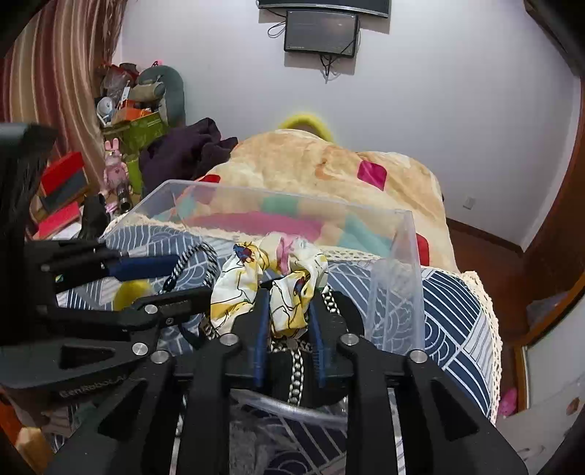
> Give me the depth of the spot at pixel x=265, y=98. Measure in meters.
1.23
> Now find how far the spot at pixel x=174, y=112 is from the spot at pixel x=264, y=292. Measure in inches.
66
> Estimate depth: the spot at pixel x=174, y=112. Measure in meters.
1.26
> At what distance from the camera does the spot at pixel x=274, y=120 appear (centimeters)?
132
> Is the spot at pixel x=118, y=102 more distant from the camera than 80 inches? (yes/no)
No.
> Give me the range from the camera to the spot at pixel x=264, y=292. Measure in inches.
5
